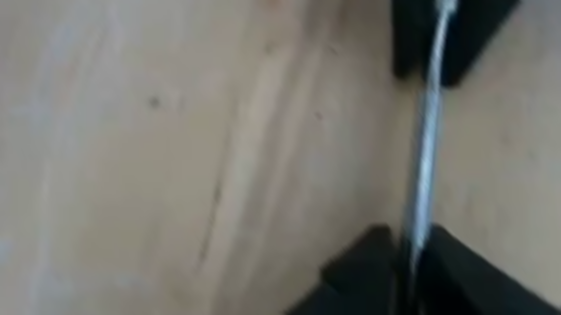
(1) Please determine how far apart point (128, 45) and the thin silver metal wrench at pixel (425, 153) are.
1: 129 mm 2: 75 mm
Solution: 2
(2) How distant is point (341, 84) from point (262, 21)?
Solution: 25 mm
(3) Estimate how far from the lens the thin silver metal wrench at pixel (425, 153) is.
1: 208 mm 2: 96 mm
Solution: 2
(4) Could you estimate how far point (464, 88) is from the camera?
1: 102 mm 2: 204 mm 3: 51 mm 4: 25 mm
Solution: 1
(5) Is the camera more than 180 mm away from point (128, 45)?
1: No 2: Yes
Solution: 1
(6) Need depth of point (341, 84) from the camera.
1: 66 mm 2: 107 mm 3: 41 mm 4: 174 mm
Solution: 2
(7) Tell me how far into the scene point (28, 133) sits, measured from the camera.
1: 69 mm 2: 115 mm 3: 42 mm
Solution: 2
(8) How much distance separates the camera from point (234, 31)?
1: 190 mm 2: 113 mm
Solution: 2
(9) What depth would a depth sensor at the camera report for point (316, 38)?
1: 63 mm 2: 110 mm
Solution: 2
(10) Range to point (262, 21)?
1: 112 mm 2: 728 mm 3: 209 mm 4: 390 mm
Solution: 1
